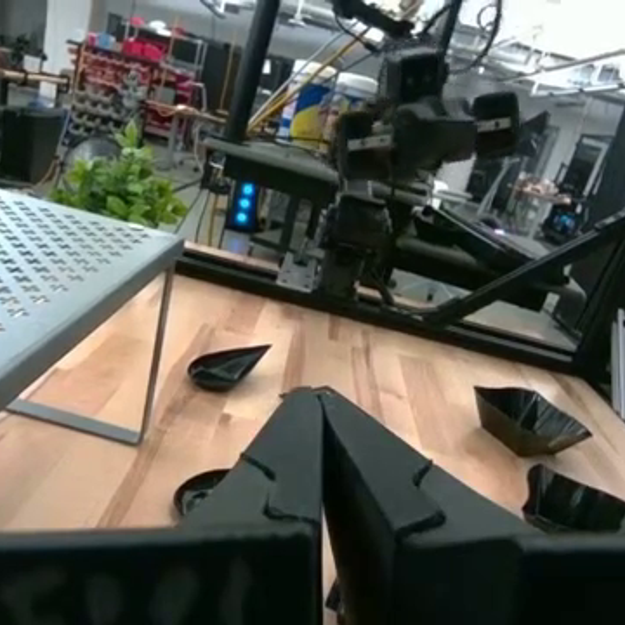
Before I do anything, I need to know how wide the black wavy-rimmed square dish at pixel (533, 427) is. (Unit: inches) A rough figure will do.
4 inches
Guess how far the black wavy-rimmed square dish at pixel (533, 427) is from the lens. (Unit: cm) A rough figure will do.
53 centimetres
